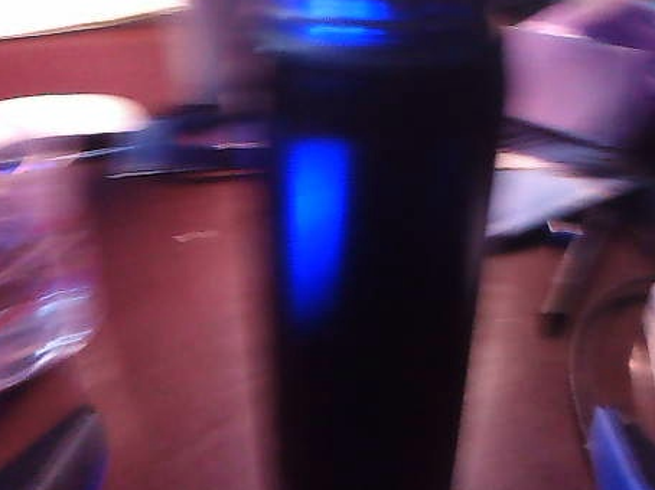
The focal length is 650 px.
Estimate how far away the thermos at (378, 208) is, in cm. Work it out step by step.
Real span ≈ 5.1 cm
Opposite edges: (269, 207), (487, 210)
Span in the image = √((487 − 269)² + (210 − 207)²) = 218 px
Depth = focal length × real span ÷ span in the image = 650 × 5.1 ÷ 218 = 15.2 cm
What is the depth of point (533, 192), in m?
0.39
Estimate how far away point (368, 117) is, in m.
0.13
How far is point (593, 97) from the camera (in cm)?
41.2
